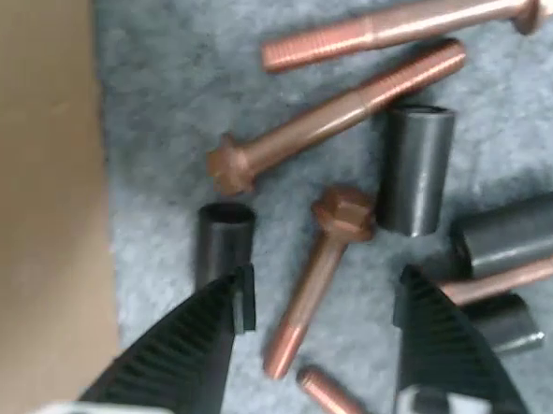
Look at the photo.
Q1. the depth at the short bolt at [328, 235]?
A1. around 12.3 centimetres

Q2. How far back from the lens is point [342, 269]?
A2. around 14.2 centimetres

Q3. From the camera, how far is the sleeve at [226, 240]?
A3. around 12.3 centimetres

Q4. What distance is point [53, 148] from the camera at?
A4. around 9.7 centimetres

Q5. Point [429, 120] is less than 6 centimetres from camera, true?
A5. no

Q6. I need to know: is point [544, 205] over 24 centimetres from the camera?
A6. no

